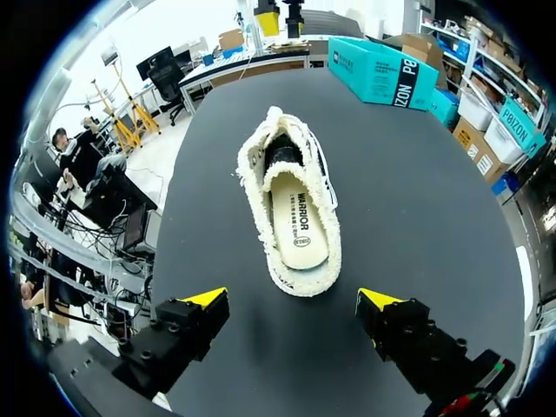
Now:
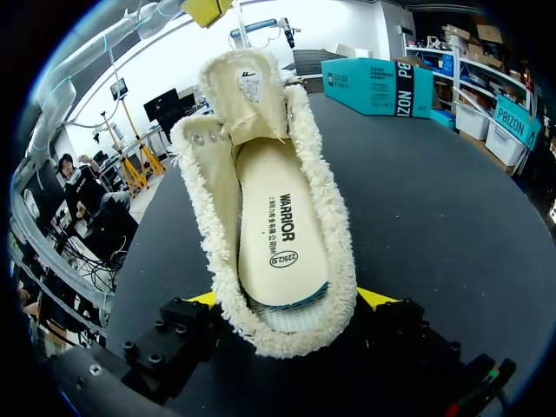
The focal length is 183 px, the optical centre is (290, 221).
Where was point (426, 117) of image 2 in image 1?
[423, 109]
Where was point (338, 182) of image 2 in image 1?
[332, 174]
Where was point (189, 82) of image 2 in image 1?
[185, 40]
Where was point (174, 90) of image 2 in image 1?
[168, 48]
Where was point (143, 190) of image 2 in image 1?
[137, 149]
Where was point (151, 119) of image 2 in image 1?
[144, 78]
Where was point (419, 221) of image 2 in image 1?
[385, 212]
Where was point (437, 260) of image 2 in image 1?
[392, 241]
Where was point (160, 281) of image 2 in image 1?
[202, 247]
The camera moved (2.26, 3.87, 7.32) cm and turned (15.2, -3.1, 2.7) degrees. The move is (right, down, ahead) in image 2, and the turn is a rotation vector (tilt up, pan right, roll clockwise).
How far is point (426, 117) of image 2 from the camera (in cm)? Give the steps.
Match in image 1: (423, 109)
Lens distortion: too large to triangulate
Depth ≈ 33.4 cm
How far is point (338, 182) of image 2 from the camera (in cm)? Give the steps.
Match in image 1: (332, 174)
Lens distortion: small
With the camera's turn undone = (332, 174) rotated by (-15.2, 3.1, -2.7) degrees = (340, 221)
Parallax in y = 221 − 182 = 39 px
Pixels from centre = 221 − 221 = 0 px
Depth = (focal length × move down − pixels from centre × move ahead) / parallax = (183 × 3.87 − 0 × 7.32) / 39 = (708.21 − 0) / 39 = 708.21 / 39 = 18.2 cm
